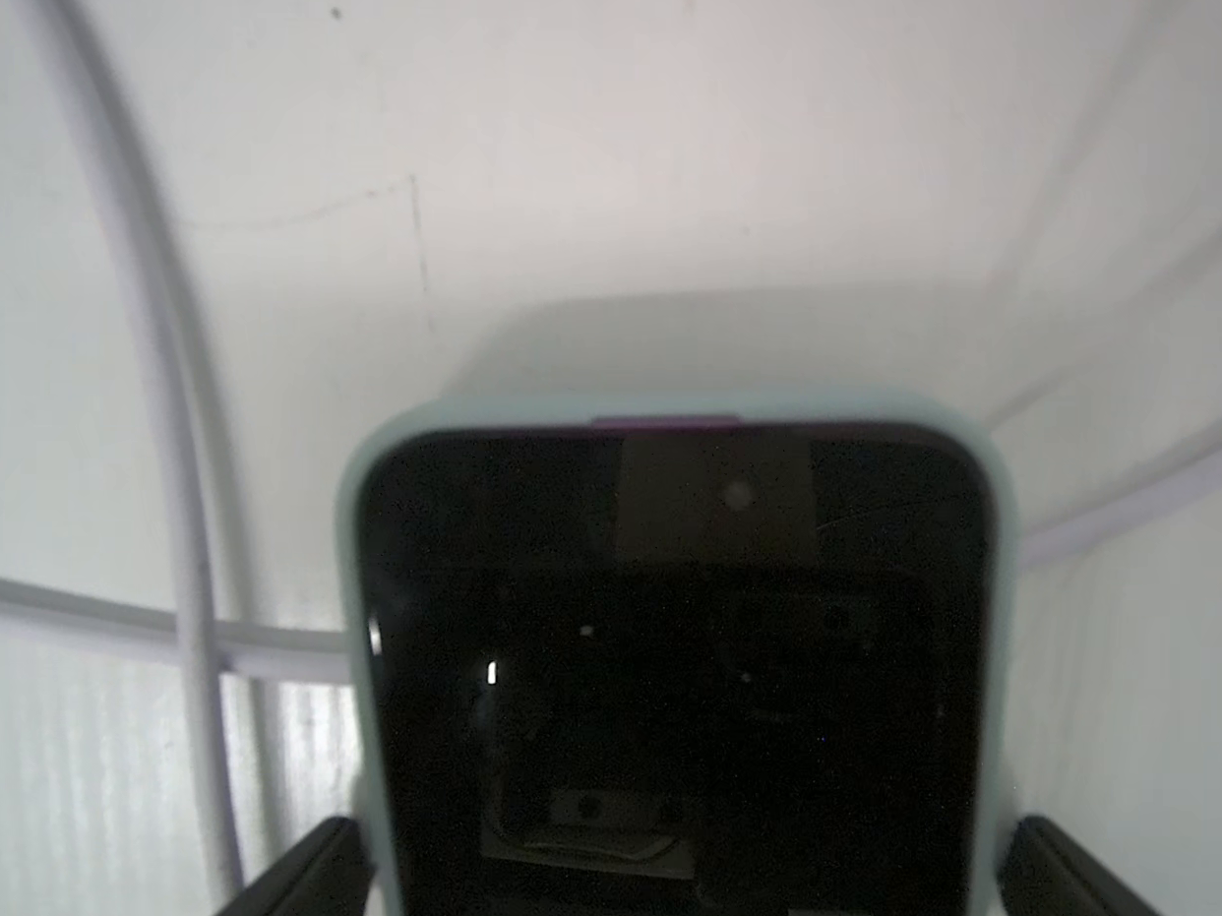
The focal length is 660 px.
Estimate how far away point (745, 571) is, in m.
0.078
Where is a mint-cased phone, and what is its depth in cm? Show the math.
Pixel: (673, 710)
Endpoints: (363, 735), (1001, 735)
Apparent size = 1001 - 363 = 638 px
Actual size ≈ 7.8 cm
Distance from the camera = focal length · actual size / apparent size = 660 · 7.8 / 638 = 8.1 cm
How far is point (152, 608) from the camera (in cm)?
9.2
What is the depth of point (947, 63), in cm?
7.9
